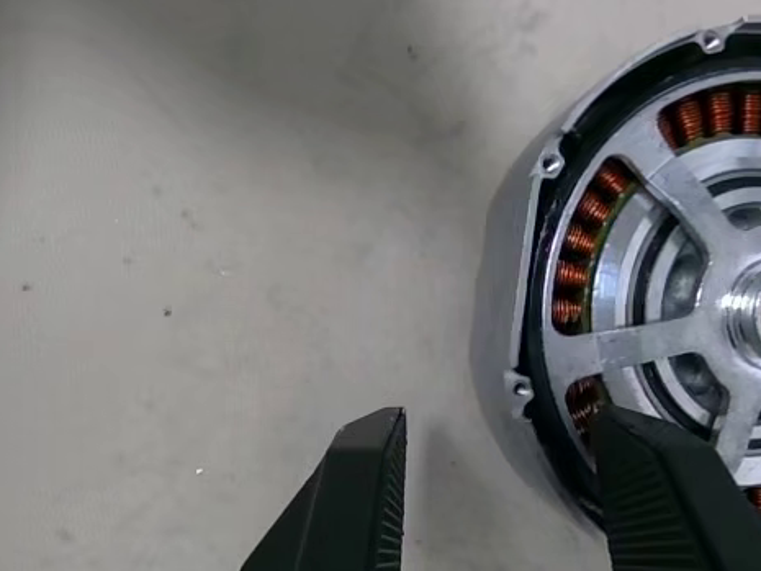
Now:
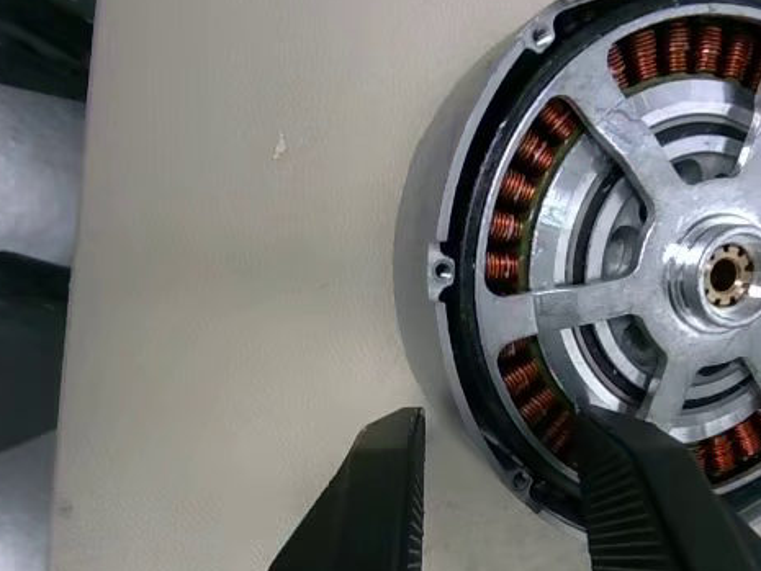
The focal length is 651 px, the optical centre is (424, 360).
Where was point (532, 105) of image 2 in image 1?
moved
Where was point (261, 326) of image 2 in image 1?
out of view
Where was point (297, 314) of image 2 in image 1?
out of view
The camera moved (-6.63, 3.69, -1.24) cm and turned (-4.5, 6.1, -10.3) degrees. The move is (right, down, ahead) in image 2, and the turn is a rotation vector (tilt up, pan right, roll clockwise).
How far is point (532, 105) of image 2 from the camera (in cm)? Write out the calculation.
Match in image 1: it moved, so can't triangulate
Estimated depth: about 9.8 cm
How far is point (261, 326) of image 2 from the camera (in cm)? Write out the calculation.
Match in image 1: out of view, so can't triangulate
Estimated depth: about 11.3 cm
